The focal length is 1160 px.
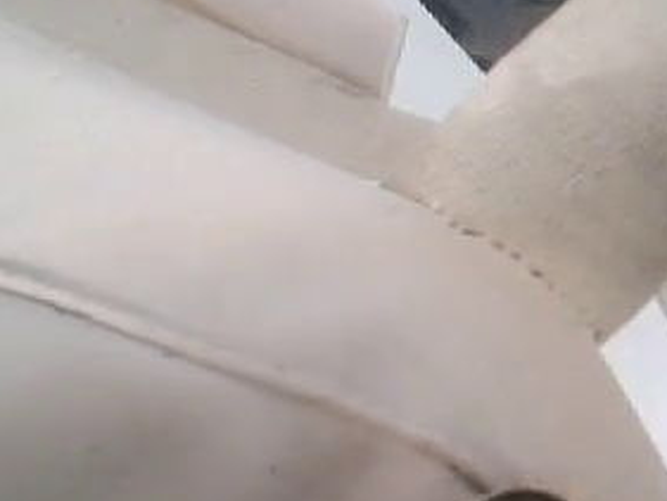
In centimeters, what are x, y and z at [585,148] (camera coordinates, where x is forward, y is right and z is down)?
(13.7, 3.0, -1.2)

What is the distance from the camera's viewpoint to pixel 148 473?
0.122 metres

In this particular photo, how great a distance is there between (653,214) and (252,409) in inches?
2.11

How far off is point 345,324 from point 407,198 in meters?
0.022

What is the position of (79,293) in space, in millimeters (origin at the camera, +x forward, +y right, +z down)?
(126, -26, 5)

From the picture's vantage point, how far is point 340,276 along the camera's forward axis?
5.41 inches

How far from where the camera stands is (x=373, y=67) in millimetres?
228

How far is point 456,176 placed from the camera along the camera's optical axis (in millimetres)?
144

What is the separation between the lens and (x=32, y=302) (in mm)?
124

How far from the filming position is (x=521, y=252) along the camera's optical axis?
145mm

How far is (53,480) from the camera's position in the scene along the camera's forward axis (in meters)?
0.118

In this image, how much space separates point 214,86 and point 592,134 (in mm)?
111

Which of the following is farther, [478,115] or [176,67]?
[176,67]

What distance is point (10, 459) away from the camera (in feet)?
0.386

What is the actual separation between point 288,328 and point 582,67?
0.045 m

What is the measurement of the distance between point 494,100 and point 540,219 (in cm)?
1.5

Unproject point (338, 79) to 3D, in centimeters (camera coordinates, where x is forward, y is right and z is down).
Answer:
(23.1, 0.1, -3.3)

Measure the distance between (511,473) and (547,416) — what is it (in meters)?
0.010

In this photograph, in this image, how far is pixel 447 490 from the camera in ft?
0.421

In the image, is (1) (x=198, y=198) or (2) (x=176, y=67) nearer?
(1) (x=198, y=198)
